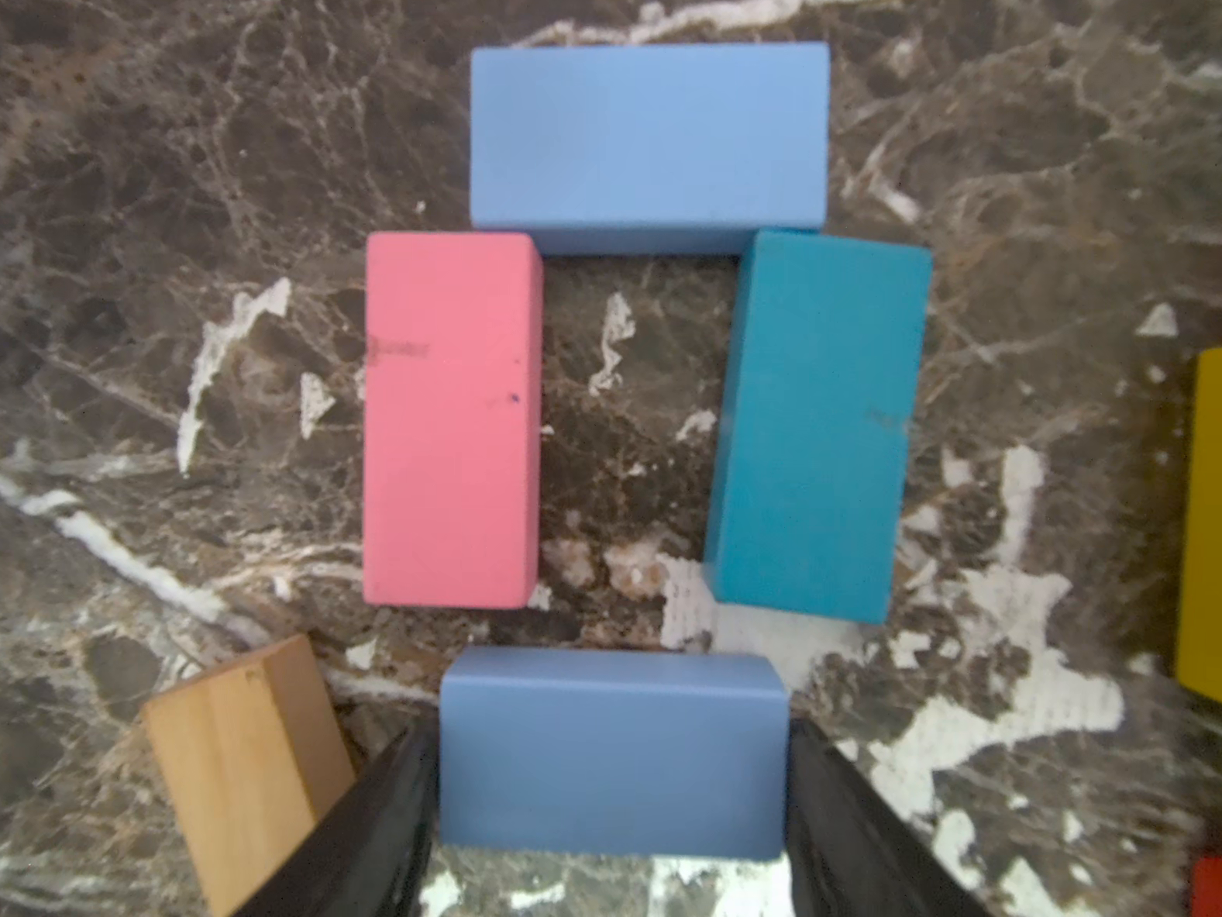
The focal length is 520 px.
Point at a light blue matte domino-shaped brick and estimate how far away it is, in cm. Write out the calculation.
Position in the image: (654, 149)
Opposite edges: (471, 149), (826, 148)
Size in the image = √((826 - 471)² + (149 - 148)²) = 355 px
Actual size ≈ 6.0 cm
Distance from the camera = focal length · actual size / size in the image = 520 · 6.0 / 355 = 8.8 cm
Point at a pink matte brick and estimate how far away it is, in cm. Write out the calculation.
Position in the image: (452, 285)
Opposite edges: (365, 418), (539, 421)
Size in the image = √((539 - 365)² + (421 - 418)²) = 174 px
Actual size ≈ 3.0 cm
Distance from the camera = focal length · actual size / size in the image = 520 · 3.0 / 174 = 9.0 cm
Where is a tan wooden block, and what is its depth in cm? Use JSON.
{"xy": [246, 737], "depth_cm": 9.3}
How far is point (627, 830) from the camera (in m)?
0.088
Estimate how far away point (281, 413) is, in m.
0.106
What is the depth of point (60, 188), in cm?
10.7
